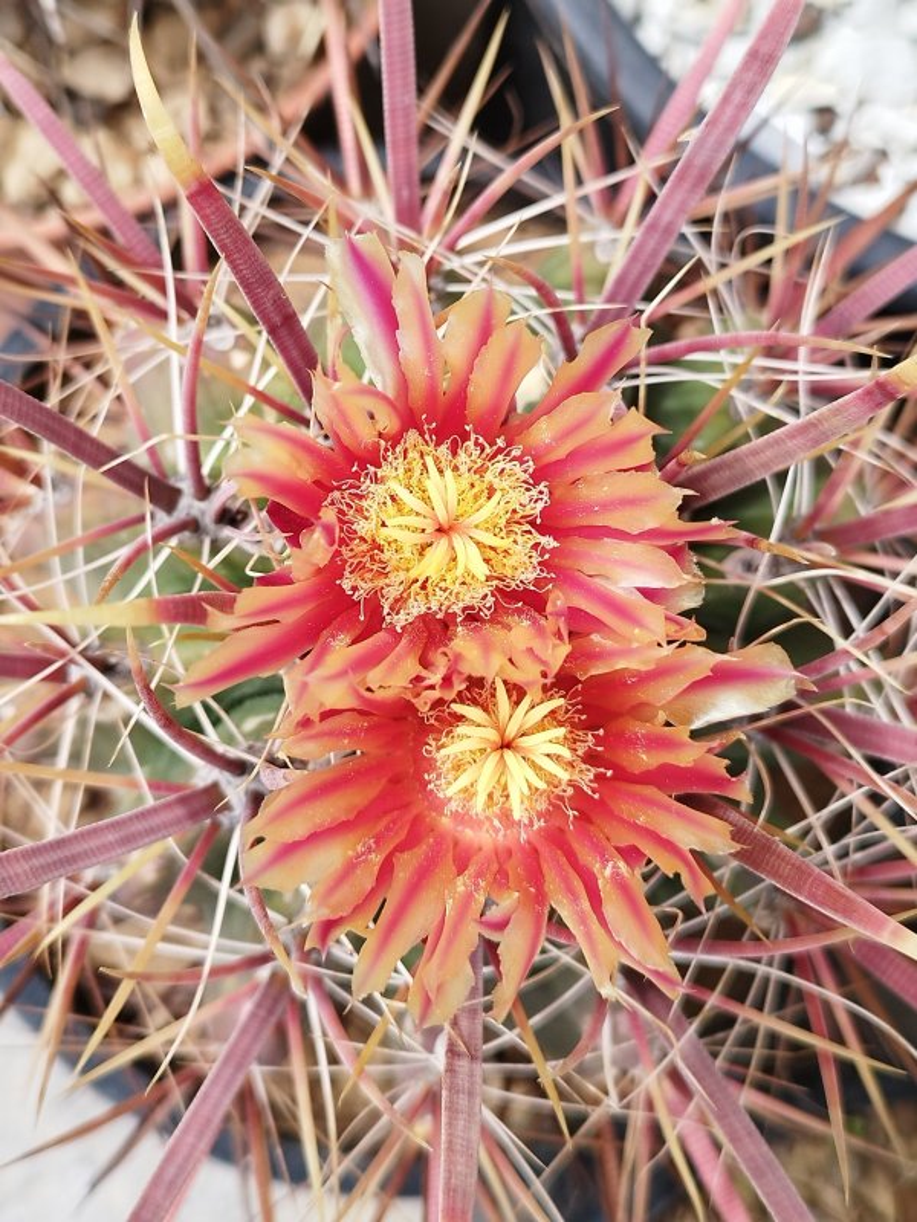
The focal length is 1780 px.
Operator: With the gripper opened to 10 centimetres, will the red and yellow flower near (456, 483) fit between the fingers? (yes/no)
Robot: Yes.
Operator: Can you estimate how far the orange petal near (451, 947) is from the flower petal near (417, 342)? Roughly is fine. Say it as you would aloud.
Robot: Seven centimetres.
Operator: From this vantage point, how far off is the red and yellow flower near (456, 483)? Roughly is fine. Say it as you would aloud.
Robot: Twenty-one centimetres.
